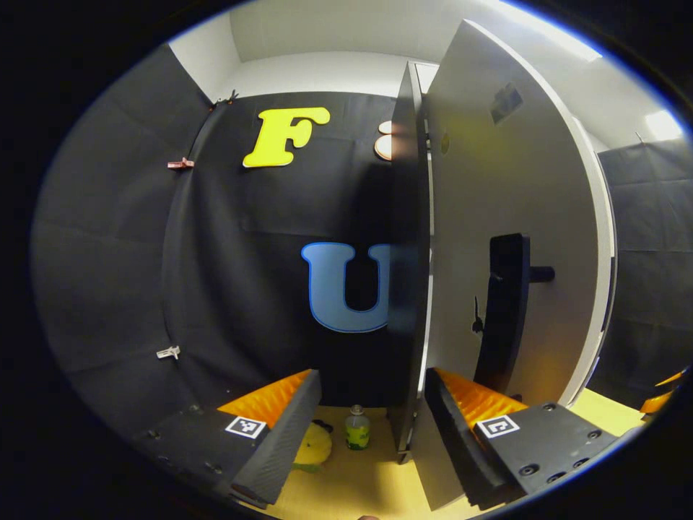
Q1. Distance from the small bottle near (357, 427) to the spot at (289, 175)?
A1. About 31.8 inches.

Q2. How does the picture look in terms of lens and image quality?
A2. Fairly sharp, with strong fisheye distortion and dark corners.

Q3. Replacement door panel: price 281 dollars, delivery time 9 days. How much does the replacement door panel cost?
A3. 281 dollars

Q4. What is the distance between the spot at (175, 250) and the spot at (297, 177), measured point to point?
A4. About 19.0 inches.

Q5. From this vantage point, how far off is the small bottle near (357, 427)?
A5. About 15.6 inches.

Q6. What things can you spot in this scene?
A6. There are big decorative letters on black fabric, an open grey door with a dark handle and a key, clips, a small bottle, a yellow object on the floor and two gripper fingers.

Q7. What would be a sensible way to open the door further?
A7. Grip the dark handle firmly and swing the door slowly so it doesn't bump anything nearby.

